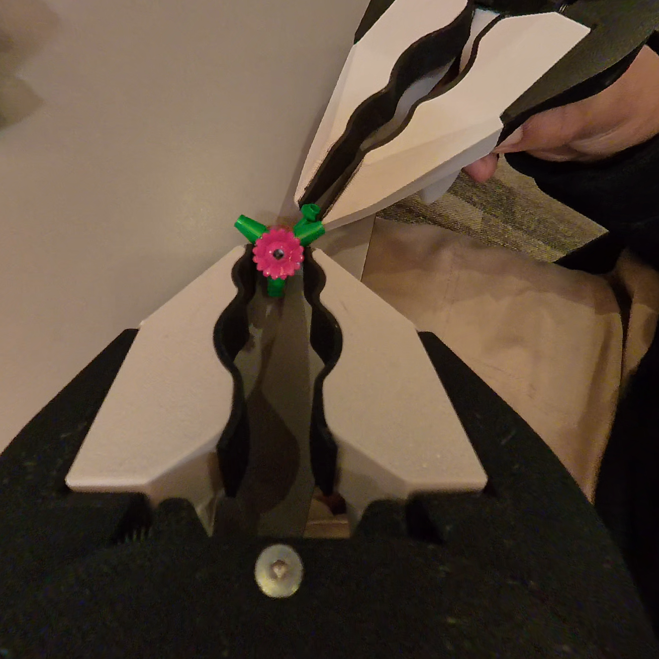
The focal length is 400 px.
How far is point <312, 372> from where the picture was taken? 15.6 cm
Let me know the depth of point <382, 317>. 10.3 cm
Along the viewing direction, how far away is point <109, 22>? 14.4 cm
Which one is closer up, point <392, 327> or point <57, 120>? Point <392, 327>
